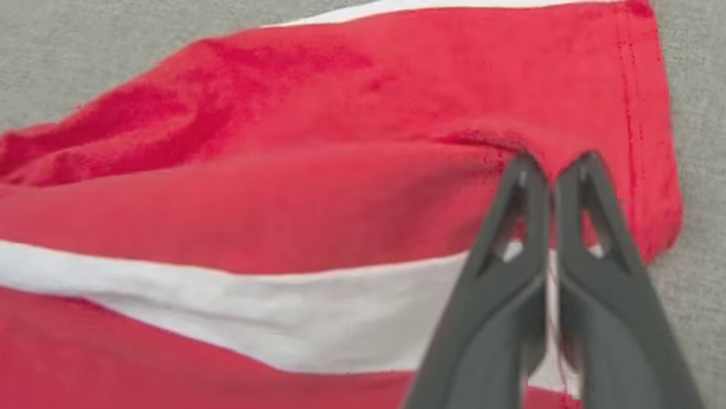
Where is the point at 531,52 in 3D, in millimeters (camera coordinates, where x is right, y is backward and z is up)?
(71, -283, 64)

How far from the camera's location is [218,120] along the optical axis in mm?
320

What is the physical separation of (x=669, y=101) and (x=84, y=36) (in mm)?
313

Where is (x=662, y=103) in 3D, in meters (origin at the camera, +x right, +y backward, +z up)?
(0.115, -0.250, 0.038)

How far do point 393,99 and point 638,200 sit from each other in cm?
11.3

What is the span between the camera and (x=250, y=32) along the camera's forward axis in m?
0.331

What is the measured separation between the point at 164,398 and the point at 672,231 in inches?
6.54

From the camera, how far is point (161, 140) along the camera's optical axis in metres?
0.317

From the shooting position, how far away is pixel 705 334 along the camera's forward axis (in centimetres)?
21.4

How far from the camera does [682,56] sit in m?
0.260

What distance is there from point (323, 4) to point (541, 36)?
0.392ft

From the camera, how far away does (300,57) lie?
0.319 metres

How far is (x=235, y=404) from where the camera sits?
196 mm

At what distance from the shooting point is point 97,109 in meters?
0.337

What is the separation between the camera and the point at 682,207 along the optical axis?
23.3 cm

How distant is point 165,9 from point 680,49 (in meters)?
0.273

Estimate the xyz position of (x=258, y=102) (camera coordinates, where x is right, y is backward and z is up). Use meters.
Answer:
(-0.045, -0.320, 0.046)
